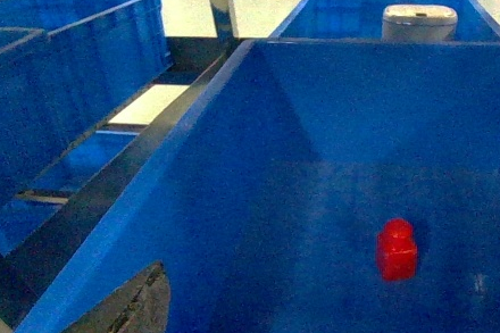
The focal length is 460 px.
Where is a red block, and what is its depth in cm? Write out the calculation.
Location: (396, 255)
Opposite edges: (397, 218), (397, 280)
Span in pixels = 280 − 218 = 62 px
Actual span ≈ 6.3 cm
Depth = focal length × actual span ÷ span in pixels = 460 × 6.3 ÷ 62 = 46.7 cm
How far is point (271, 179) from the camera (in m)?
0.60
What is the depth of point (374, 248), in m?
0.49
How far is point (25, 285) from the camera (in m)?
0.42
